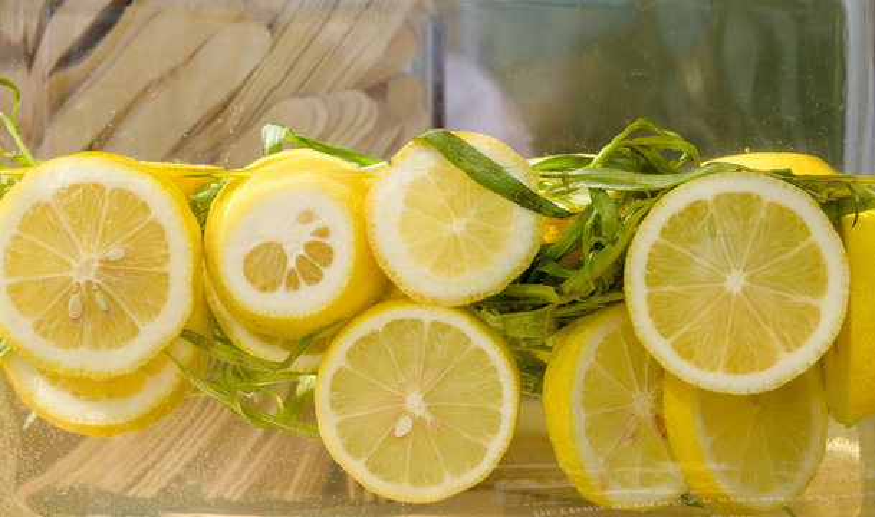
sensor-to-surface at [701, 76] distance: 44.8 cm.
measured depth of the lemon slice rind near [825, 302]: 35.9 cm.
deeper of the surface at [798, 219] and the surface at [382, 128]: The surface at [382, 128].
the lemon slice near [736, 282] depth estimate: 35.8 cm.
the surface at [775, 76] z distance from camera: 44.7 cm.
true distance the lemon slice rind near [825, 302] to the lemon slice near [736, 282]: 2.5 cm.
